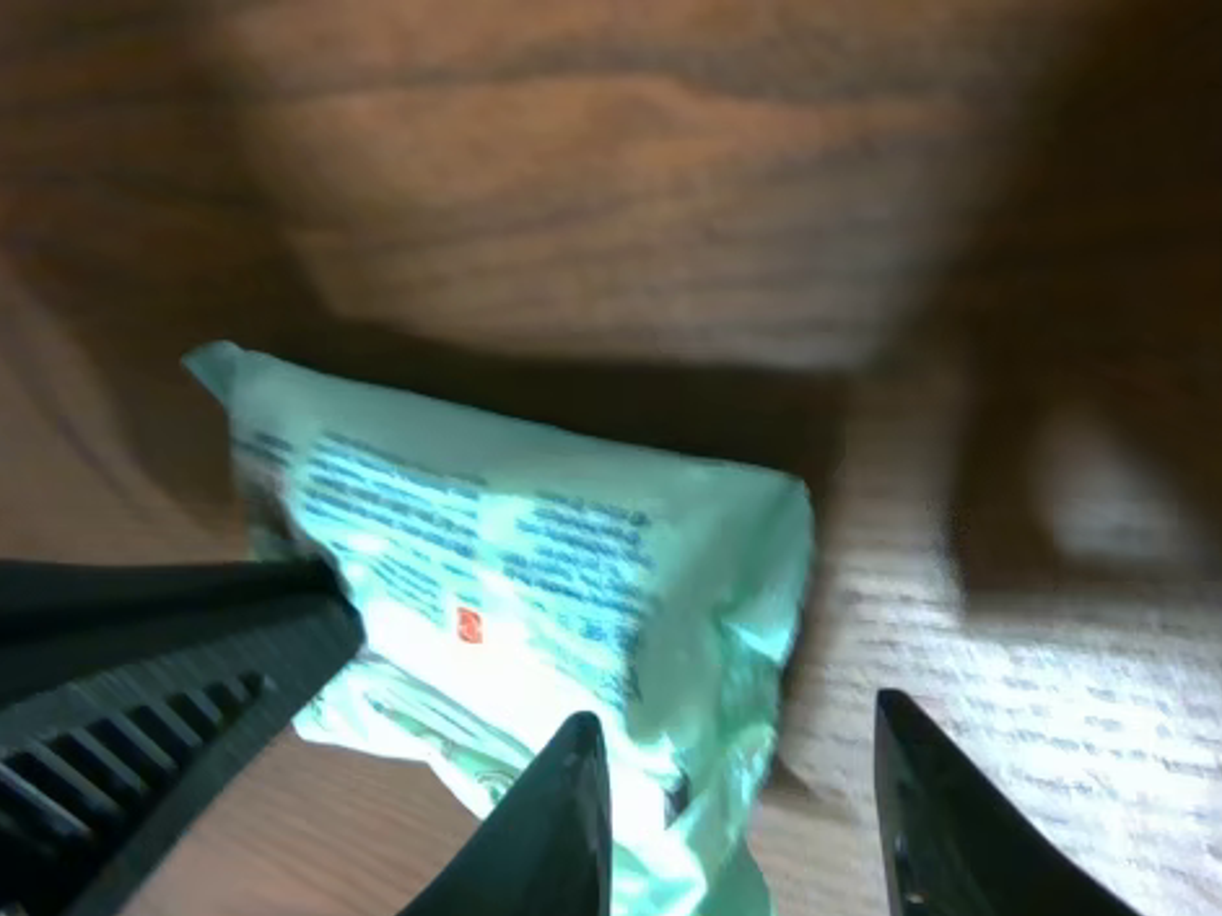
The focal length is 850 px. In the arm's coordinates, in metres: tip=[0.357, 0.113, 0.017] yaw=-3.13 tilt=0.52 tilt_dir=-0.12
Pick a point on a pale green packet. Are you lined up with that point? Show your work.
Pale green packet: pixel (574, 569)
Going straight down, the gripper lands at: (772, 700)
Gap right in the image ≈ -0.022 m
Gap up in the image ≈ 0.017 m
Image right, in the arm's axes = (cos(yaw), sin(yaw)) = (cos(-3.13), sin(-3.13)) = (-1.000, -0.012)
Image up, in the arm's axes = (-sin(yaw), cos(yaw)) = (0.012, -1.000)
Move = gap right * image right + gap up * image up = -0.022 * (-1.000, -0.012) + 0.017 * (0.012, -1.000) = (0.022, -0.017) m
Goal = tip + move = (0.357, 0.113) + (0.022, -0.017) = (0.379, 0.096) m
Length of the move = sqrt(0.022^2 + (-0.017)^2) = 0.028 m
Lined up (within 0.02 m)? 0.028 >= 0.02, so no
